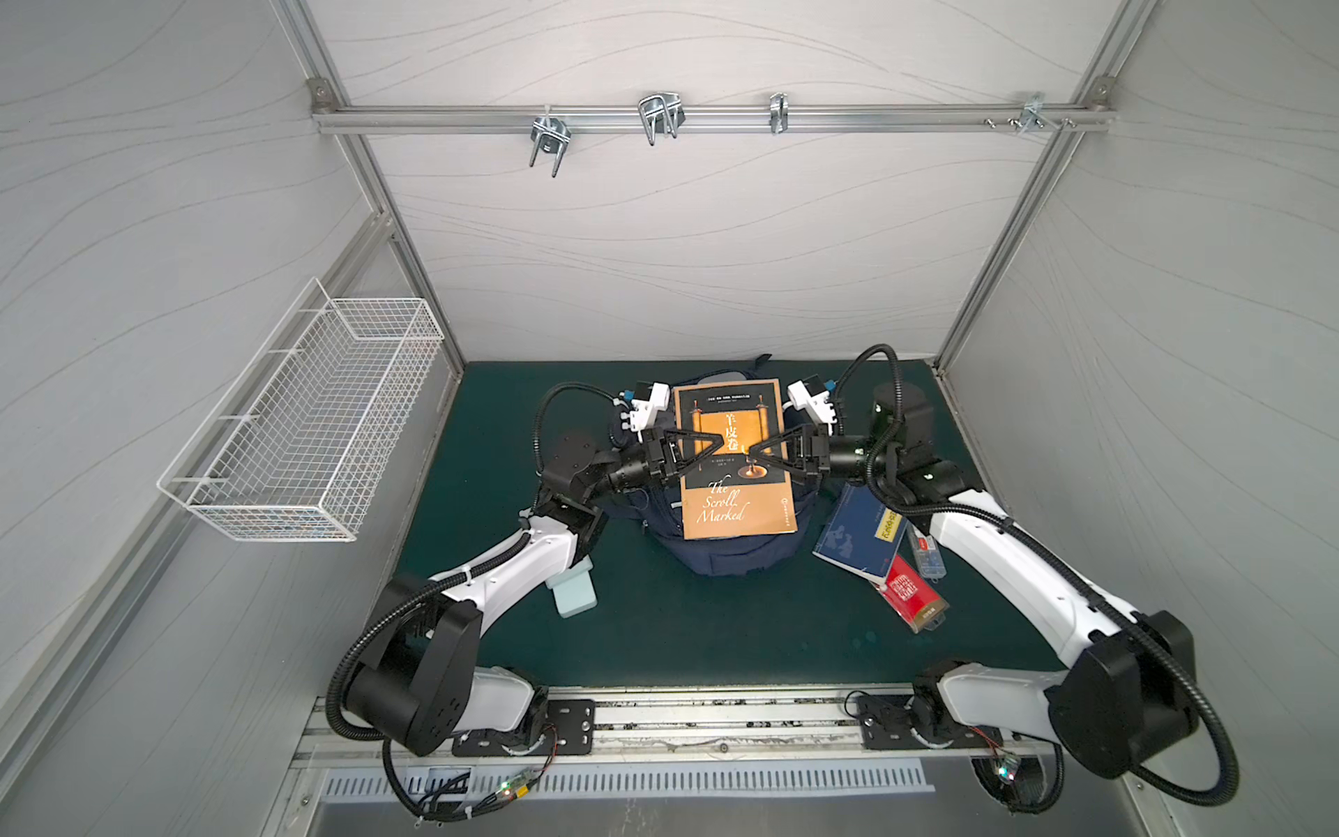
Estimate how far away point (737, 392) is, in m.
0.704
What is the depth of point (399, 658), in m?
0.450
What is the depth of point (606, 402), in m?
0.727
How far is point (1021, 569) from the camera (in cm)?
48.5
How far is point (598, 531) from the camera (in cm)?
65.1
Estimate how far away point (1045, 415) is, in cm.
82.3
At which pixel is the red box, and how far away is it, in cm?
(914, 598), 88.0 cm
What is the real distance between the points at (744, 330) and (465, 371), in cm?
68.7
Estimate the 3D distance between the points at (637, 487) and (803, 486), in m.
0.228
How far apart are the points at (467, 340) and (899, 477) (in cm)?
101.1
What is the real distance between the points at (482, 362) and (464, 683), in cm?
93.8
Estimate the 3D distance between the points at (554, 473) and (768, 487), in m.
0.277
